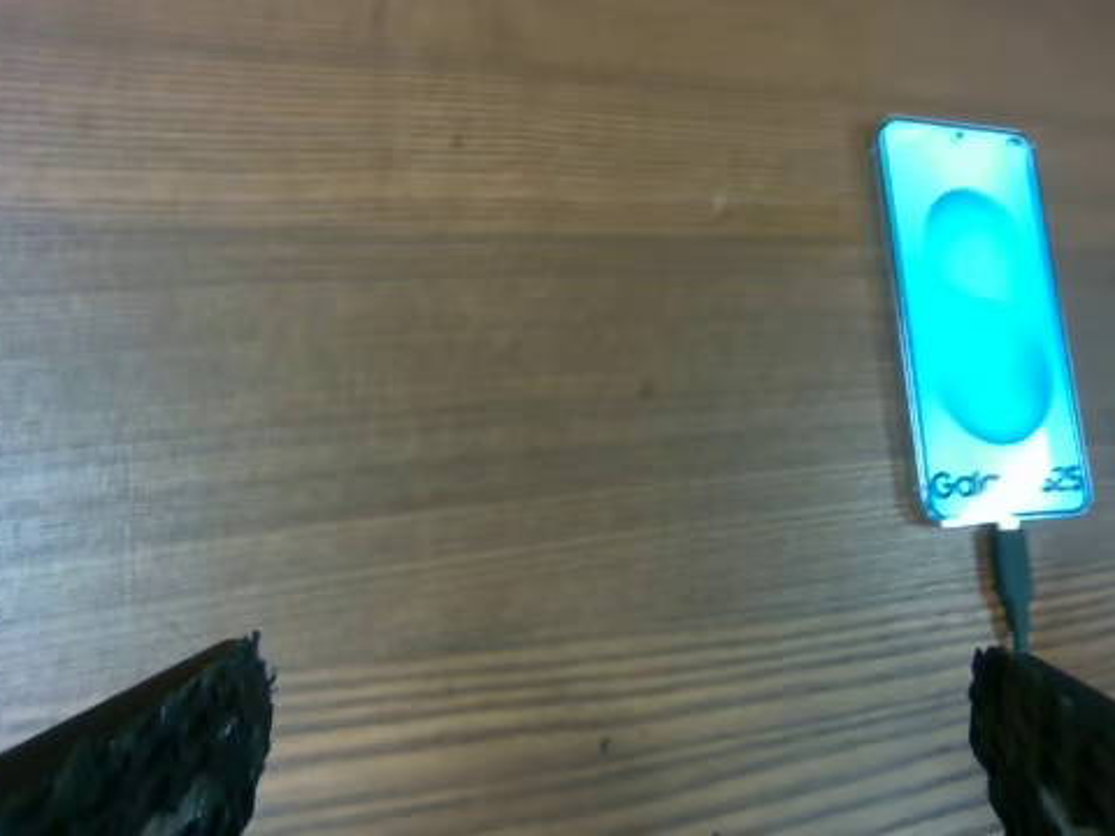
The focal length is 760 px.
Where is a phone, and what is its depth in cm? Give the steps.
Position in the image: (983, 333)
Endpoints: (957, 124), (1009, 518)
Span in pixels = √((1009 − 957)² + (518 − 124)²) = 397 px
Physical span ≈ 14.6 cm
Distance = focal length × physical span / span in pixels = 760 × 14.6 / 397 = 27.9 cm
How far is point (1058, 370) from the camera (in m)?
0.273
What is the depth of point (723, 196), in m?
0.253
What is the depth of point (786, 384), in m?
0.247
